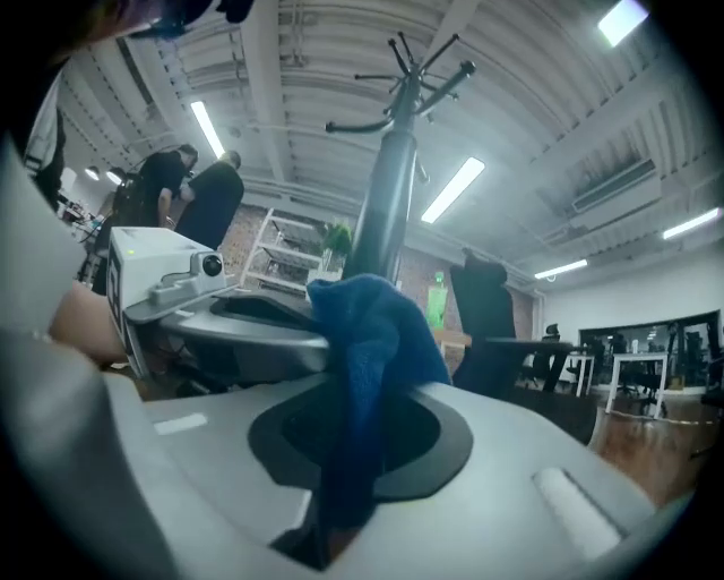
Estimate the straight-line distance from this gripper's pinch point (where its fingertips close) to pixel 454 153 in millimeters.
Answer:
2679

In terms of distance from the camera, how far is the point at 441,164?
1952mm

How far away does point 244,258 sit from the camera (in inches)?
99.54

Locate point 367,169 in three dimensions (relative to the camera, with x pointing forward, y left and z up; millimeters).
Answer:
(2352, -8, 1843)

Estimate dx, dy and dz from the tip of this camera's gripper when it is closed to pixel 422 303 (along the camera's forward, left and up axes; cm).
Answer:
(302.6, -106.4, -23.6)

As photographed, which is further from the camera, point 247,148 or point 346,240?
point 247,148

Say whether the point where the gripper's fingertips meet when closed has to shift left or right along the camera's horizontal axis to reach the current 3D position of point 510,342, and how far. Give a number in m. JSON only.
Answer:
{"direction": "right", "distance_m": 0.378}

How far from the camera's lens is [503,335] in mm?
707

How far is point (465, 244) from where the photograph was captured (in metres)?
3.092

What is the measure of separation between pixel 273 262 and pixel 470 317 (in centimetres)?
284.8

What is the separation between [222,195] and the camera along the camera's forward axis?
877 millimetres

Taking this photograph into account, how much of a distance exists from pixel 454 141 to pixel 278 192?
2795mm

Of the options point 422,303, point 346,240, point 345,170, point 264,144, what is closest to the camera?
point 346,240

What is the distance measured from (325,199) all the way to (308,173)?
0.608 meters

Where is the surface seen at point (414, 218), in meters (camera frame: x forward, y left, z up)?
(3.041, -0.909, 1.319)

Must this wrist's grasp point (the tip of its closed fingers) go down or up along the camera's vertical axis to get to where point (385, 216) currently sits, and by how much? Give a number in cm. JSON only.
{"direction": "up", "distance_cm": 12.4}

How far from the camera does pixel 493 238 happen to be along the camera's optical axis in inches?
118.79

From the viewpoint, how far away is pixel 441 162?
6.293 ft

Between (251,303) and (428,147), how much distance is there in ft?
8.545

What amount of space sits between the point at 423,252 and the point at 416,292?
0.861 meters

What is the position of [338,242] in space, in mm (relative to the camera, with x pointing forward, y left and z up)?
(483, 80, 130)

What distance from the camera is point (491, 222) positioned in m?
2.637

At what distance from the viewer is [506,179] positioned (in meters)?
1.784

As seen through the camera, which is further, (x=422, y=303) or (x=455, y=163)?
(x=422, y=303)

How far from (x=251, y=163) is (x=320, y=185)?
1.322m

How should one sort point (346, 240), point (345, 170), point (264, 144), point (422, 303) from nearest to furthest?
point (346, 240) → point (264, 144) → point (345, 170) → point (422, 303)

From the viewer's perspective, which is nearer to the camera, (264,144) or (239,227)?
(264,144)
